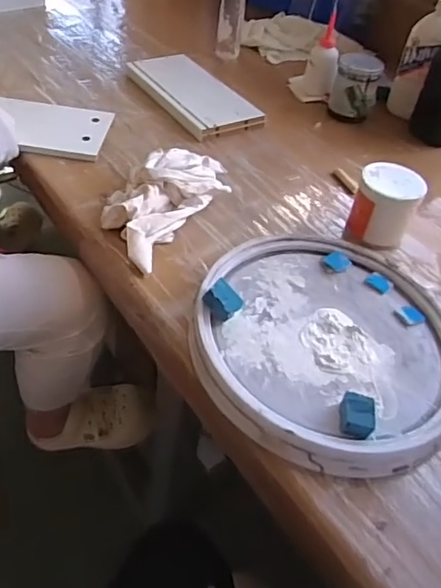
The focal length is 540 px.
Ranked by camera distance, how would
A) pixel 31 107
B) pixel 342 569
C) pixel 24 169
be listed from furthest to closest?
1. pixel 31 107
2. pixel 24 169
3. pixel 342 569

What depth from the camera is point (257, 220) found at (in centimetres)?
82.3

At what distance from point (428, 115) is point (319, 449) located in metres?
0.767

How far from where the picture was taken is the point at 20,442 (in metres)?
1.235

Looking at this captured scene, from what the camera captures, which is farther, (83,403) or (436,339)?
(83,403)

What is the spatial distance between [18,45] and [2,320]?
2.399 ft

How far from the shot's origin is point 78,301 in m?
0.782

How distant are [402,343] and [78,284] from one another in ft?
1.428

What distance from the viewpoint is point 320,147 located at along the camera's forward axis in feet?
3.398

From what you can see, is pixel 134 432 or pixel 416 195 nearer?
pixel 416 195

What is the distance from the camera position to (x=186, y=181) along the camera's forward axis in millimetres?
785

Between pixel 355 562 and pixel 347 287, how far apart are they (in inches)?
12.46

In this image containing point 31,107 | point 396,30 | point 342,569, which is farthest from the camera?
point 396,30

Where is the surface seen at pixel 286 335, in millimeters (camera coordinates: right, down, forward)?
(73, 43, 651)

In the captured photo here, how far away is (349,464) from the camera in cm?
55.3

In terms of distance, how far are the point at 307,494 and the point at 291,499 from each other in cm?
1.6

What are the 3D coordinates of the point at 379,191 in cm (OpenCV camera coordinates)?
(22.1, -14.9, 77.5)

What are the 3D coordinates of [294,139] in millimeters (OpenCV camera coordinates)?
(143, -305, 1044)

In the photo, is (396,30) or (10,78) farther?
(396,30)

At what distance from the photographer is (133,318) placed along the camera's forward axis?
711 millimetres

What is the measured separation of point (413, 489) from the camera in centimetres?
57.3

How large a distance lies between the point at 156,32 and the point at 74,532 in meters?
1.736

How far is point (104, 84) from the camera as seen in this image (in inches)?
42.44
